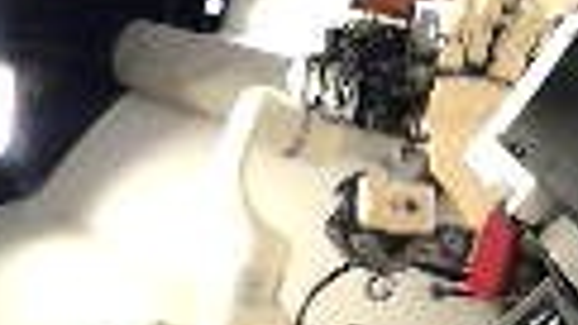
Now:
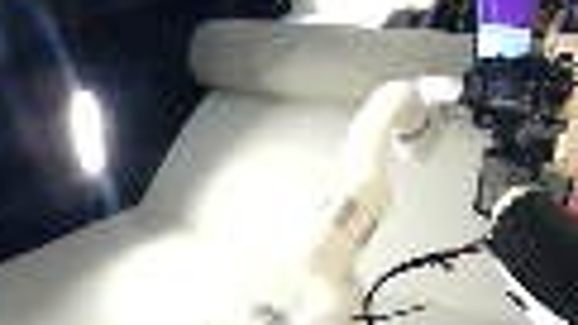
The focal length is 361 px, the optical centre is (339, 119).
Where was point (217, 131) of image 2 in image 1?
[128, 136]
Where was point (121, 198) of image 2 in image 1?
[19, 187]
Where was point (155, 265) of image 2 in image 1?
[47, 265]
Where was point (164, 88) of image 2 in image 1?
[83, 81]
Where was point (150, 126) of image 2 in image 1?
[61, 118]
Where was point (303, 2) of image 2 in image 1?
[237, 22]
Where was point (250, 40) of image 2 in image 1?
[179, 49]
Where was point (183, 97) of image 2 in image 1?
[101, 95]
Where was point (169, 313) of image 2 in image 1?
[59, 317]
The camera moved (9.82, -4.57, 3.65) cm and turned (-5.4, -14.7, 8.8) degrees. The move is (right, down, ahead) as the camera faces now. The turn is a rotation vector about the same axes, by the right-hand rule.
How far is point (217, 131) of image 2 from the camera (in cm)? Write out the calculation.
Match in image 1: (128, 136)
Lens distortion: too large to triangulate
Estimated depth ≈ 333.5 cm
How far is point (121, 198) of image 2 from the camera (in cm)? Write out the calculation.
Match in image 1: (19, 187)
Lens distortion: too large to triangulate
Estimated depth ≈ 294.3 cm
